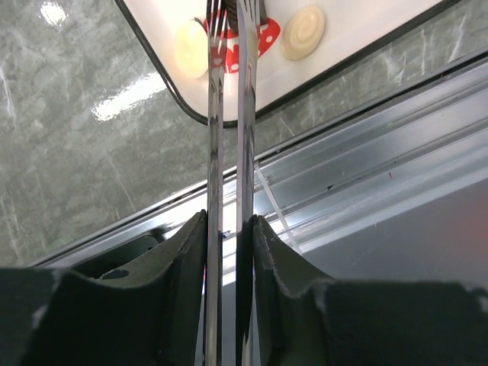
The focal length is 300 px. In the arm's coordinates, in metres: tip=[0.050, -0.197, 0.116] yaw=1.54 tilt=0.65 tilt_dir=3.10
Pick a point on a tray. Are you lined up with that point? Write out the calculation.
Tray: pixel (360, 26)
Where the gripper would land if it went straight down: (231, 220)
Error right in the image ≈ 0.090 m
Error up in the image ≈ 0.116 m
Image right, in the arm's axes = (cos(yaw), sin(yaw)) = (cos(1.54), sin(1.54)) = (0.031, 1.000)
Image up, in the arm's axes = (-sin(yaw), cos(yaw)) = (-1.000, 0.031)
Move = error right * image right + error up * image up = 0.090 * (0.031, 1.000) + 0.116 * (-1.000, 0.031) = (-0.113, 0.094) m
New position = tip + move = (0.050, -0.197) + (-0.113, 0.094) = (-0.063, -0.103) m
Length of the move = sqrt((-0.113)^2 + 0.094^2) = 0.147 m
Lined up (within 0.02 m)? 0.147 >= 0.02, so no
